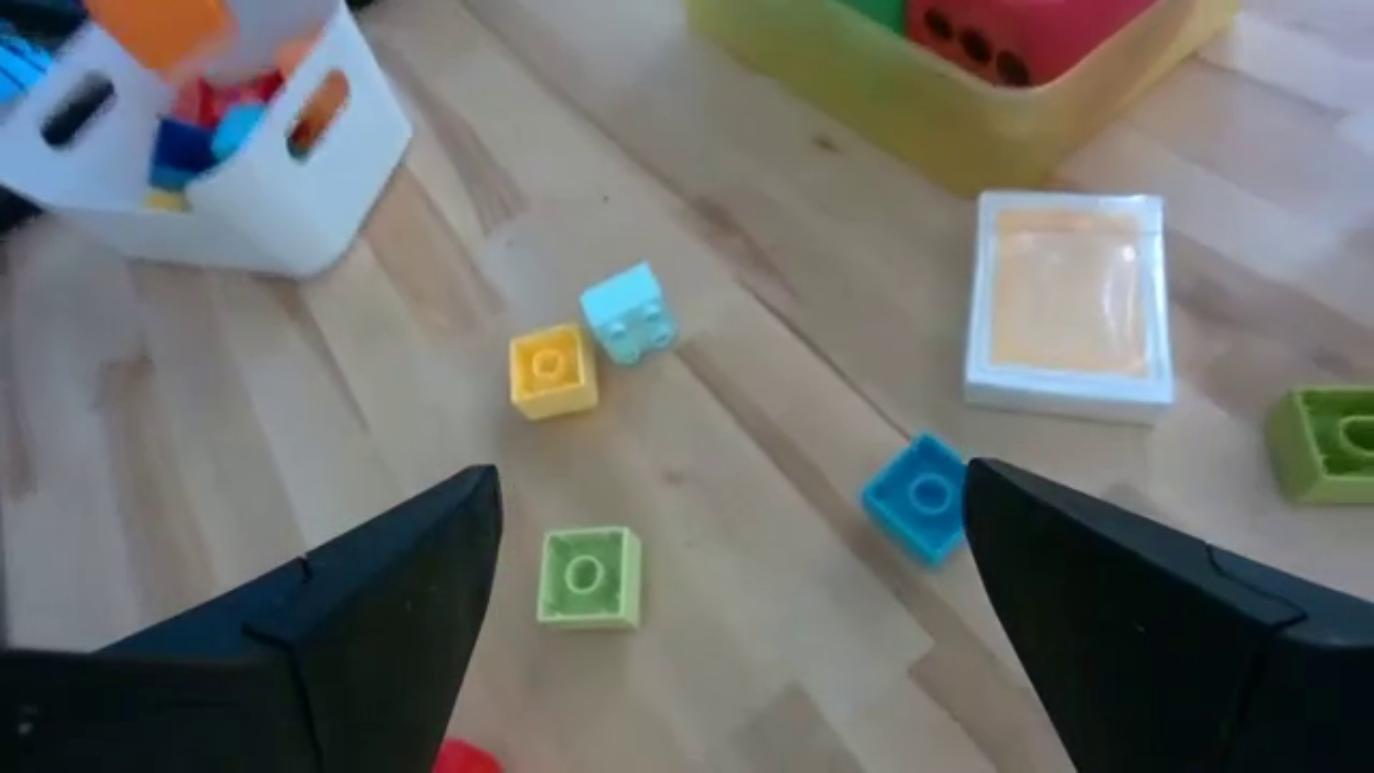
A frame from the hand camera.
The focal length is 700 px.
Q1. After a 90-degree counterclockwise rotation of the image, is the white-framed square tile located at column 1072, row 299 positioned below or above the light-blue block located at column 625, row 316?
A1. above

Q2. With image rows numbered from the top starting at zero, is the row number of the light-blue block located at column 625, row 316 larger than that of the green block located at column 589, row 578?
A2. no

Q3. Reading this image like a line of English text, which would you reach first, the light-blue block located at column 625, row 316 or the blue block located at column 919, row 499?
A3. the light-blue block

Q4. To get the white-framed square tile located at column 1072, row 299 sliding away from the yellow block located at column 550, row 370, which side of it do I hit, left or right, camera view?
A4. left

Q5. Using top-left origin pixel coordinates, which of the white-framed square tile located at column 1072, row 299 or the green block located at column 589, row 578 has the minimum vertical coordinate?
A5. the white-framed square tile

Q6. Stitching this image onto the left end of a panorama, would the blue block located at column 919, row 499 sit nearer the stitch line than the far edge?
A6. yes

